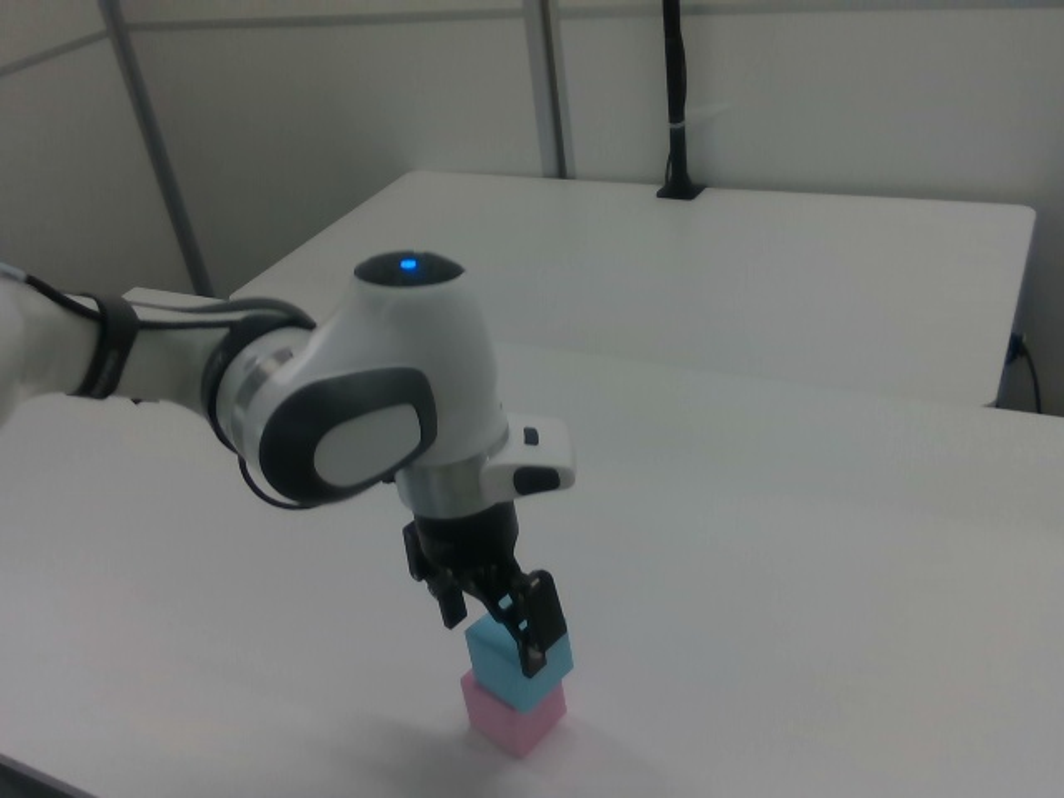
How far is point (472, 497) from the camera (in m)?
0.685
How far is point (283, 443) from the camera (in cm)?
58.3
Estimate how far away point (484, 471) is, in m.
0.677
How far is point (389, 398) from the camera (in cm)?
60.0
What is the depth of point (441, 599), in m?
0.822
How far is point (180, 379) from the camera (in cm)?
65.6
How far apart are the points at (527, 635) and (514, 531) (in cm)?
8.2
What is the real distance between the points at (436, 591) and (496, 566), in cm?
10.4
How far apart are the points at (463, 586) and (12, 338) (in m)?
0.390
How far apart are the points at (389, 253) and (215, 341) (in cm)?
12.8
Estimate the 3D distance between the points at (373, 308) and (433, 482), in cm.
13.4
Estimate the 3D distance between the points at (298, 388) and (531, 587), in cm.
23.8
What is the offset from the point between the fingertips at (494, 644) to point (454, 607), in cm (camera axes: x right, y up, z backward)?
-3.4, 2.6, -1.8
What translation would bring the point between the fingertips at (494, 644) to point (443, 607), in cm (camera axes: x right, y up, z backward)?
-4.2, 2.8, -0.7
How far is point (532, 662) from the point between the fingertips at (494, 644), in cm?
5.5
